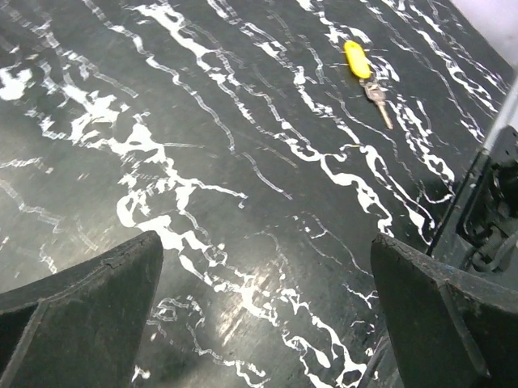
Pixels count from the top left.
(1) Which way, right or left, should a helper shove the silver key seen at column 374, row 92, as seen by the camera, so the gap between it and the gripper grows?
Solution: Right.
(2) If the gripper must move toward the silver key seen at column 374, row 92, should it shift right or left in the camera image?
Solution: Right.
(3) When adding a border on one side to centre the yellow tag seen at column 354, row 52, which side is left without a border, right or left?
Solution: Left.
